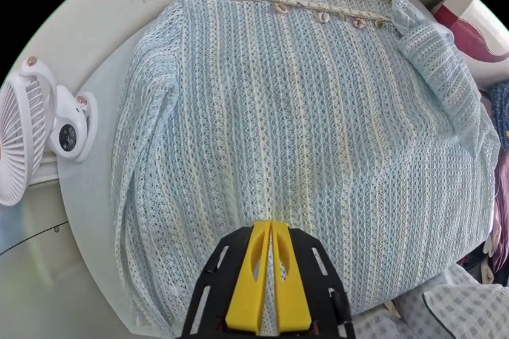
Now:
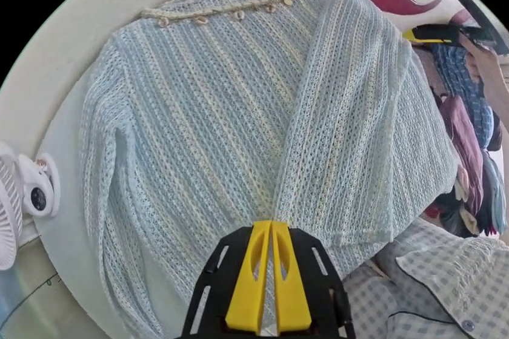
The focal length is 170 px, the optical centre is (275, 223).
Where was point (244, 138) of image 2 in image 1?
[276, 152]
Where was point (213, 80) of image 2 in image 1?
[269, 76]
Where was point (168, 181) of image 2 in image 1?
[185, 167]
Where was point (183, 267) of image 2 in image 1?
[173, 259]
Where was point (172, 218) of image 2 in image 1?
[177, 206]
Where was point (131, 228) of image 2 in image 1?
[133, 200]
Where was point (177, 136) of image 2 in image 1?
[210, 123]
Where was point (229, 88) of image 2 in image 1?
[283, 92]
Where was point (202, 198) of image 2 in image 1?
[213, 198]
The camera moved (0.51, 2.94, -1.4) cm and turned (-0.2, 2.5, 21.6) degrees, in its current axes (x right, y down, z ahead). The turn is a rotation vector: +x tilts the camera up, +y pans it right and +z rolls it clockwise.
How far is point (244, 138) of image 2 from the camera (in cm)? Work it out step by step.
Match in image 1: (276, 152)
Lens distortion: too large to triangulate
Depth: about 17.2 cm
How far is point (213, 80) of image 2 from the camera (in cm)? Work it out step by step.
Match in image 1: (269, 76)
Lens distortion: too large to triangulate
Depth: about 14.6 cm
